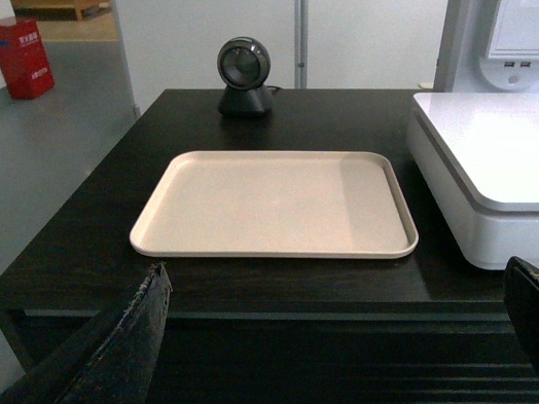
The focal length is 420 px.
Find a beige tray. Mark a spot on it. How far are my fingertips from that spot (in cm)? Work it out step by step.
Where the fingertips would meet: at (334, 275), depth ≈ 10.0 cm
Beige tray: at (218, 204), depth ≈ 50.0 cm
Ahead = object depth − fingertip depth = 50.0 − 10.0 = 40.0 cm
Right of the fingertips ≈ -10.5 cm
Down from the fingertips ≈ 0.4 cm
Total distance = √(ahead² + right² + down²) = √(40.0² + (-10.5)² + 0.4²) = 41.4 cm
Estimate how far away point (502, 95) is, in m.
0.579
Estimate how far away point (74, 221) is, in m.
0.476
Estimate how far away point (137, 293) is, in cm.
8.5
